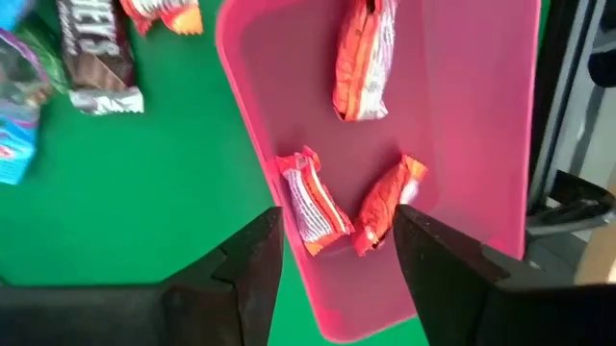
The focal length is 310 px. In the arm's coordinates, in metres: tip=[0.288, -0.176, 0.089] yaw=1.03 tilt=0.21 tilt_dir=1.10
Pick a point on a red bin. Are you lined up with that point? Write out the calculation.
Red bin: at (472, 114)
Going straight down, the gripper lands at: (300, 165)
Offset right in the image ≈ 0.100 m
Offset up in the image ≈ 0.025 m
Image right, in the arm's axes = (cos(yaw), sin(yaw)) = (cos(1.03), sin(1.03)) = (0.515, 0.857)
Image up, in the arm's axes = (-sin(yaw), cos(yaw)) = (-0.857, 0.515)
Move = offset right · image right + offset up · image up = 0.100 · (0.515, 0.857) + 0.025 · (-0.857, 0.515) = (0.030, 0.099) m
Target = tip + move = (0.288, -0.176) + (0.030, 0.099) = (0.318, -0.077) m
Length of the move = √(0.030² + 0.099²) = 0.103 m
Lined up (within 0.02 m)? 0.103 ≥ 0.02, so no
